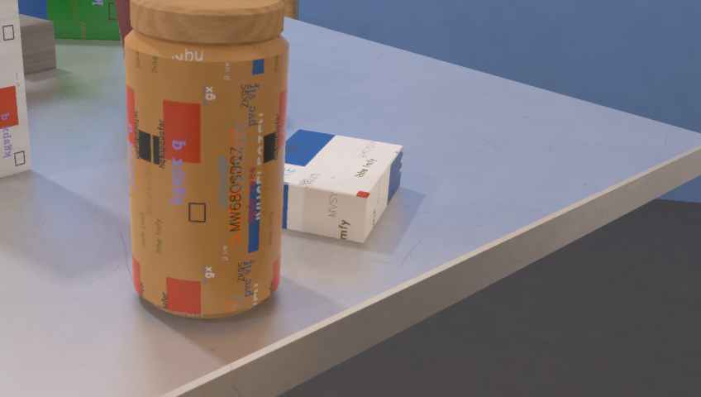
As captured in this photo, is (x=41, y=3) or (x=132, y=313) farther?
(x=41, y=3)

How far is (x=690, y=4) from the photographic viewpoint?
2.815 metres

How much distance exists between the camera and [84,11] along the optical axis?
0.856 m

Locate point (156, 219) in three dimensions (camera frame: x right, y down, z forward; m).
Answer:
(-0.085, 0.009, 0.373)

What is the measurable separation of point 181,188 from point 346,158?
17.3cm

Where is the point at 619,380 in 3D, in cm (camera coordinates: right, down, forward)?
(63.2, 42.8, 200.3)

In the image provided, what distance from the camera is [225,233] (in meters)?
0.373

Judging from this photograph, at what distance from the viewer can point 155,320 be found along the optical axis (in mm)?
390

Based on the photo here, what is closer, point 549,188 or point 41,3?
point 549,188

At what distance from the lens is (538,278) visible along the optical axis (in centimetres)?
245.3

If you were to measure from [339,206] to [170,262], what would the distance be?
123 mm

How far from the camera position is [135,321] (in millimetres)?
388

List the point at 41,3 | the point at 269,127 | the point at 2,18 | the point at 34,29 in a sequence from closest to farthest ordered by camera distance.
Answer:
the point at 269,127 < the point at 2,18 < the point at 34,29 < the point at 41,3

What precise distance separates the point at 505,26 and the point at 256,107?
8.715ft

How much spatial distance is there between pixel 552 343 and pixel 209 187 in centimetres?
189.6

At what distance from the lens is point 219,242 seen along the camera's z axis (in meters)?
0.374

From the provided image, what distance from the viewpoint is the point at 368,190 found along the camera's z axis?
1.557 ft
